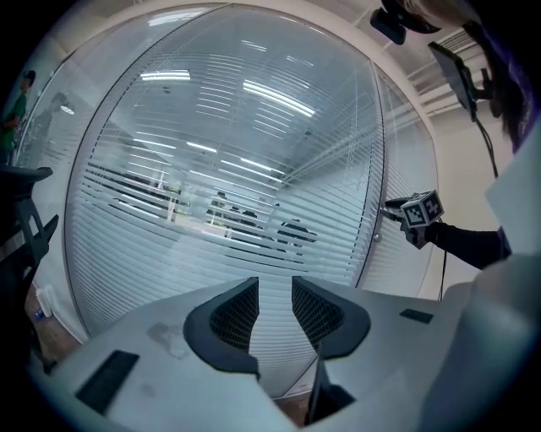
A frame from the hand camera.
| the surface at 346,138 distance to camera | 0.359 m |
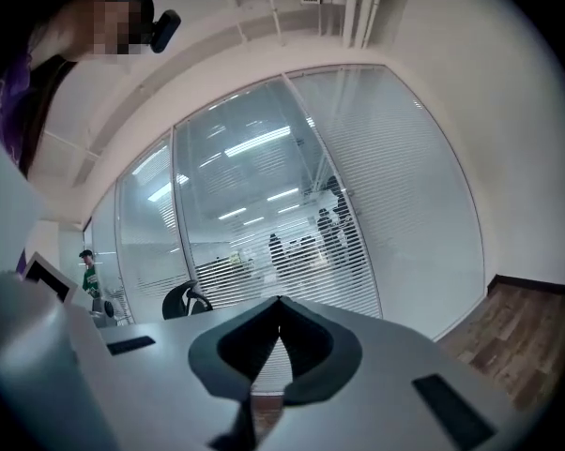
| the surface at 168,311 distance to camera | 0.427 m |
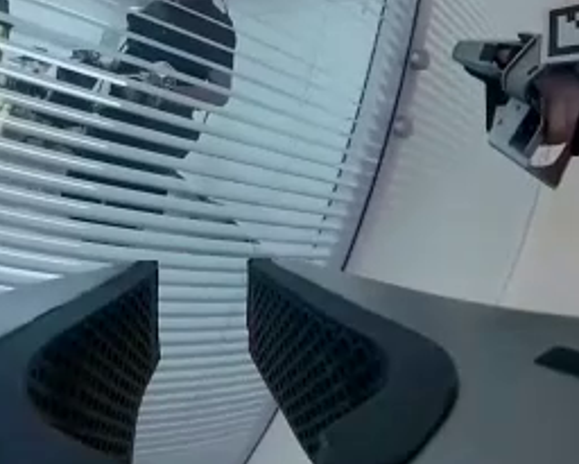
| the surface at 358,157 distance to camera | 0.497 m |
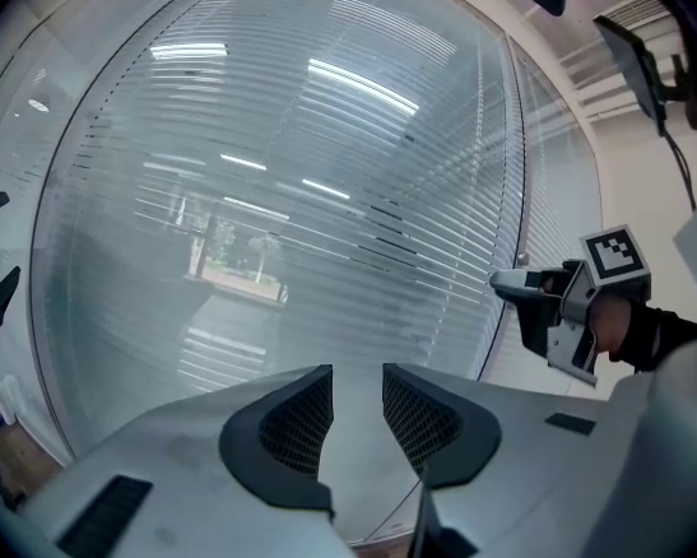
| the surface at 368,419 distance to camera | 0.315 m |
